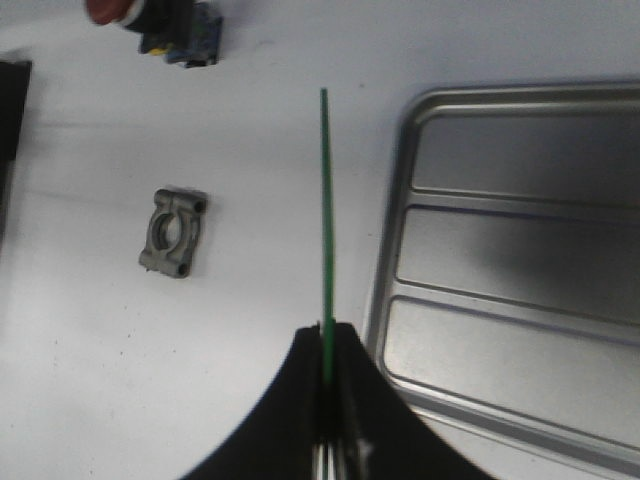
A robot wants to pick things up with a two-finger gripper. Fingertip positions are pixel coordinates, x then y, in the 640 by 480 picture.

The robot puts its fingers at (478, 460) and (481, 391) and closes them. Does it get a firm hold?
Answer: Yes

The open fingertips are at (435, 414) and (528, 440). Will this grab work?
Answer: No

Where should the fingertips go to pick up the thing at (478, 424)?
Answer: [[478, 473], [480, 379]]

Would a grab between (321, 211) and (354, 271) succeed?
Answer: No

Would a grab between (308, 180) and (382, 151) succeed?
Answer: Yes

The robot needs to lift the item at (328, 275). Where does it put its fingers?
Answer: [[296, 231], [398, 171]]

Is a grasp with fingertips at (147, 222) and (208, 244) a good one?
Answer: Yes

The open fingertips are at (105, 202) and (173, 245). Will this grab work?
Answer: No

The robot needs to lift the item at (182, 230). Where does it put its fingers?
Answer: [[137, 216], [219, 255]]

